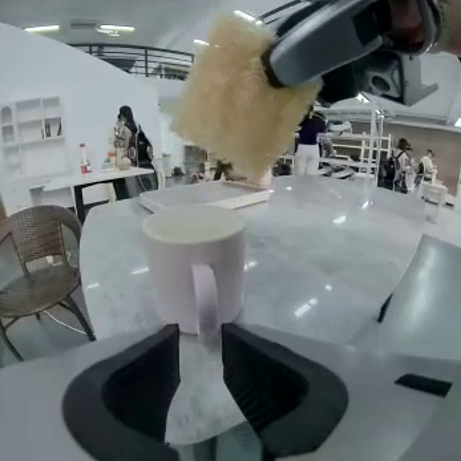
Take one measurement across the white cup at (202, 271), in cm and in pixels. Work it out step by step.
Physical span ≈ 7.2 cm
Edge pixels: (149, 271), (243, 271)
Span in pixels = 243 − 149 = 94 px
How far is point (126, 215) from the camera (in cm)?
46.8
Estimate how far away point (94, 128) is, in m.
2.712
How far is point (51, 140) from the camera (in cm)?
236.3
